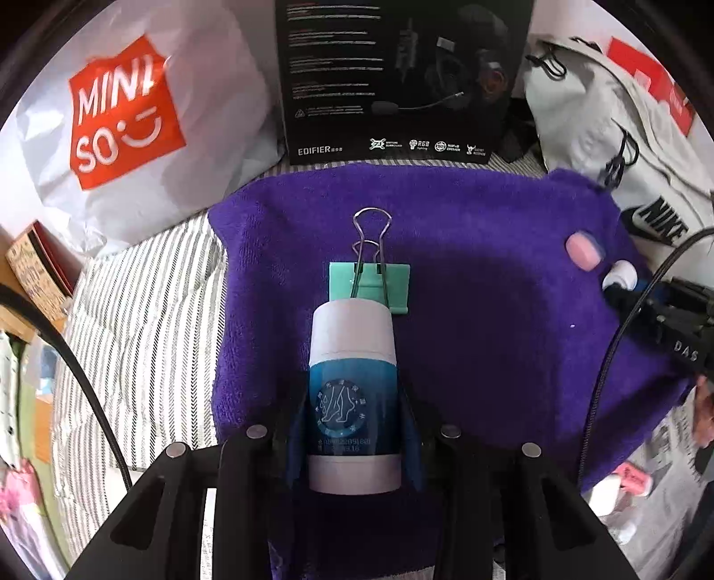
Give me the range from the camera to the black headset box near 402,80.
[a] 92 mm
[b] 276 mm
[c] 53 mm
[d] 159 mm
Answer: [d] 159 mm
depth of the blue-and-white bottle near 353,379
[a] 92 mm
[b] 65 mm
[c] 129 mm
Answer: [a] 92 mm
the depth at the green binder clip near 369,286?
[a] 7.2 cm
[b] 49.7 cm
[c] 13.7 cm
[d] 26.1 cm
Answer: [c] 13.7 cm
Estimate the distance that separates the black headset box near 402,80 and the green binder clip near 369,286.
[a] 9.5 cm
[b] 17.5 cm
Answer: [b] 17.5 cm
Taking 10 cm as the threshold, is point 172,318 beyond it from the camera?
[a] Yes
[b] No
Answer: [a] Yes
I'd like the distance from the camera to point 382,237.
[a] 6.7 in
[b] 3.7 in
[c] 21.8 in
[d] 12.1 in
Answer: [a] 6.7 in
